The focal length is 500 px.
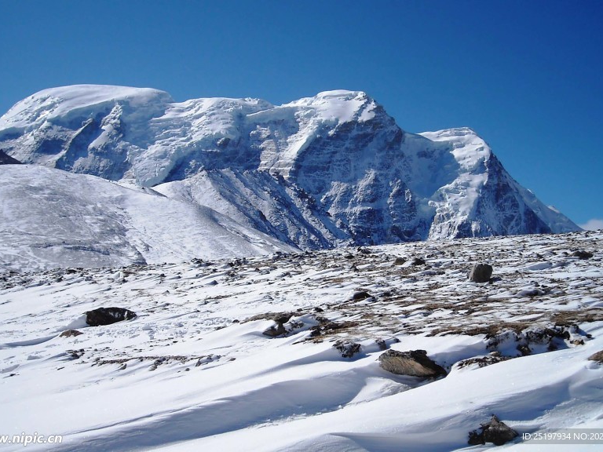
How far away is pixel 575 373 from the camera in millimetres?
5069

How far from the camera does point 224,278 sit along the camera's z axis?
18153 millimetres

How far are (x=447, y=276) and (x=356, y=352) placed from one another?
297 inches

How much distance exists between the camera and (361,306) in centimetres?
1057

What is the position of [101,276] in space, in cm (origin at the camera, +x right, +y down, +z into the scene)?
(-884, 224, 2193)

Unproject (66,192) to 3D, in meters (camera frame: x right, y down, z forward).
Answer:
(-28.47, -4.03, 60.00)

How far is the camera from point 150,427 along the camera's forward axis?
5149mm

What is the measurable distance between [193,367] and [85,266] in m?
38.5

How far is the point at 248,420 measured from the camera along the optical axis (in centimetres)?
530

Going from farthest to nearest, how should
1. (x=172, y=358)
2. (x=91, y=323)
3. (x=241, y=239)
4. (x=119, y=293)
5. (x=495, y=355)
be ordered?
1. (x=241, y=239)
2. (x=119, y=293)
3. (x=91, y=323)
4. (x=172, y=358)
5. (x=495, y=355)

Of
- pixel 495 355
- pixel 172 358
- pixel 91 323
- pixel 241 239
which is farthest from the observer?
pixel 241 239

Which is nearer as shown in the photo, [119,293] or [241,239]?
[119,293]

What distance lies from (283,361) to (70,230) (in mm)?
48587

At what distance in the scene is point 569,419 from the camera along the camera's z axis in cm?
456

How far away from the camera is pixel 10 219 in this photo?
49.0 meters

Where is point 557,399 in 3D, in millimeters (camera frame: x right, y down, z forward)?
(2470, 1670, 4813)

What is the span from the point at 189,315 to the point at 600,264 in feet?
35.2

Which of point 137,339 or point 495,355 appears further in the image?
point 137,339

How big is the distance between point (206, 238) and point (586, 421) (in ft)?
168

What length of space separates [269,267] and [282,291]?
18.3 feet

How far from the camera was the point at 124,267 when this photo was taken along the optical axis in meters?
26.1

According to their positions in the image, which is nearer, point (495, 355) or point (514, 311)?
point (495, 355)

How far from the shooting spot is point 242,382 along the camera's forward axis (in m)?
6.18
